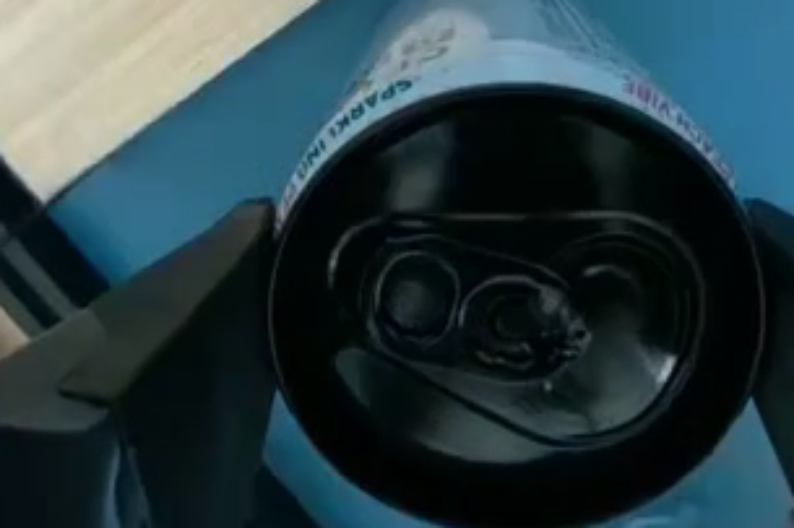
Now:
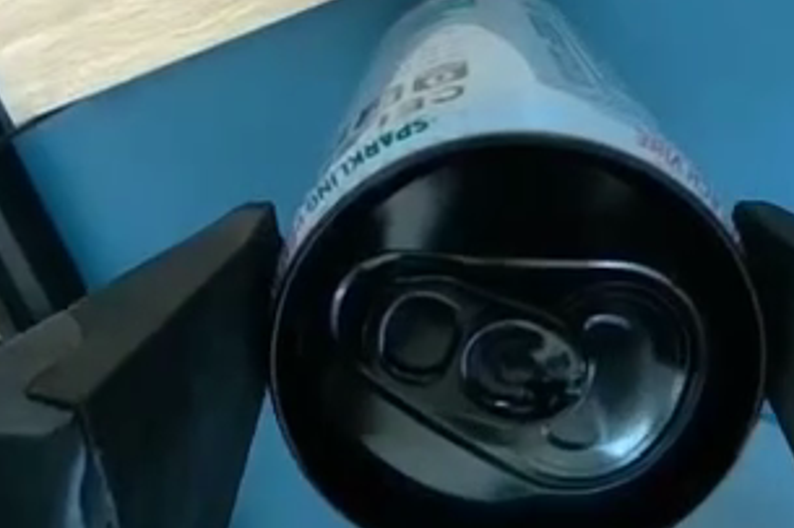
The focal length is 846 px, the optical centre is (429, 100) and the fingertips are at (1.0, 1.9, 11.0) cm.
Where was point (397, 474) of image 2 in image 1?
[402, 429]
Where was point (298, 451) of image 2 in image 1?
[300, 417]
